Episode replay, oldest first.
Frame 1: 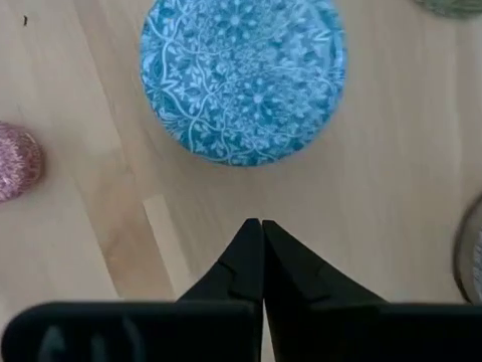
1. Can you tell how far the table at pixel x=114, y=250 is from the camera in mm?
281
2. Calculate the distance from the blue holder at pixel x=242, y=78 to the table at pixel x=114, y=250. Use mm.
241
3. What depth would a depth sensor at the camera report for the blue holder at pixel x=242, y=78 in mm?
85
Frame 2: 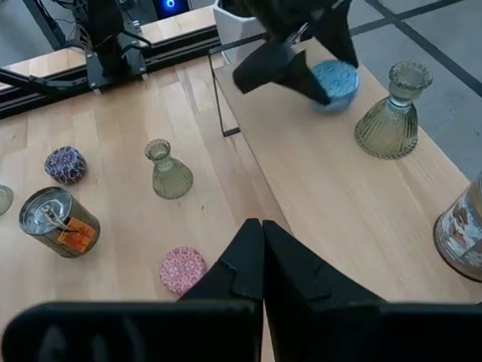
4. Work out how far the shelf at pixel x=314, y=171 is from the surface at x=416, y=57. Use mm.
1891
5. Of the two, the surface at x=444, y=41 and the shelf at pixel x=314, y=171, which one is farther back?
surface at x=444, y=41
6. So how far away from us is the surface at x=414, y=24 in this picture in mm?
2033
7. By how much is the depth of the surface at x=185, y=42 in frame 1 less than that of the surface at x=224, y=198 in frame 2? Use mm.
446
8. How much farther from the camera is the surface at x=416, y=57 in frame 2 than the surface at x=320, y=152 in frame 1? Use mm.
1727
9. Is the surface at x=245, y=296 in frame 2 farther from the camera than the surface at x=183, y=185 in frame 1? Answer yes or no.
no
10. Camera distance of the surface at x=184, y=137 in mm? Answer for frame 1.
87
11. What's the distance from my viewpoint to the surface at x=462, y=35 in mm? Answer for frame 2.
1938
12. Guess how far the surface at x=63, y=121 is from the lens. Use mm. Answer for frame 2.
655
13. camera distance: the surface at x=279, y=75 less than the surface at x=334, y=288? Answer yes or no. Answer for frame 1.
no
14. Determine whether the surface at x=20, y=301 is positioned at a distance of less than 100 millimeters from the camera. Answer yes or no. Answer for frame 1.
no
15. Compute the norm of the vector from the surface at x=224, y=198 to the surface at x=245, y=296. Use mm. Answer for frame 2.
468
